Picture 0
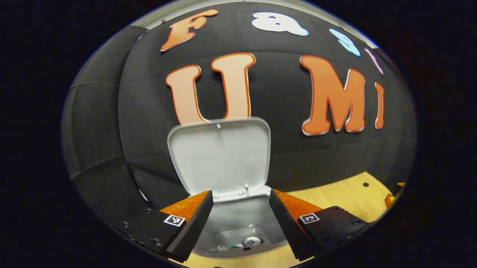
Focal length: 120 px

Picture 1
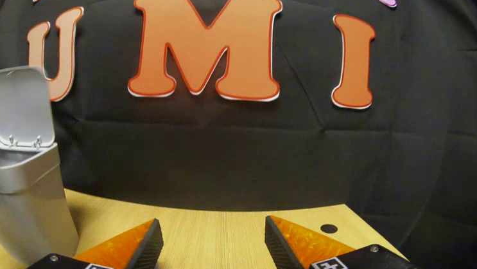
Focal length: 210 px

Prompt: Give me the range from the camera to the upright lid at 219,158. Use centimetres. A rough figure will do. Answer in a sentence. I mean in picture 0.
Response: The depth is 24 centimetres.

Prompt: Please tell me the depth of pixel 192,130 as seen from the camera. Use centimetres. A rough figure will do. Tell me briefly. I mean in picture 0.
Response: About 20 centimetres from the camera.

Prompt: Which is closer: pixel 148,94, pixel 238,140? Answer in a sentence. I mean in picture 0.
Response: The closer one is pixel 238,140.

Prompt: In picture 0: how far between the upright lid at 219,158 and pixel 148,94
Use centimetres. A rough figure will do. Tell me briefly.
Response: Estimated: 43 centimetres.

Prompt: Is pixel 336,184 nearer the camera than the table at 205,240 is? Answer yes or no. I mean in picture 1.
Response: No

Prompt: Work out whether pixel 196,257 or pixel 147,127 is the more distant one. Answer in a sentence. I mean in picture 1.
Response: Pixel 147,127 is more distant.

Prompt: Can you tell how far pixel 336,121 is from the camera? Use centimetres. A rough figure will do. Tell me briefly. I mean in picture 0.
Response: Close to 33 centimetres.

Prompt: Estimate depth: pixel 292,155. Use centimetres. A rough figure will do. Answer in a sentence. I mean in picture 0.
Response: Pixel 292,155 sits about 40 centimetres away.

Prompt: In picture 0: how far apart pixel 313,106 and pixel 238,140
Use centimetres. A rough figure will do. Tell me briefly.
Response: Looks like 29 centimetres.

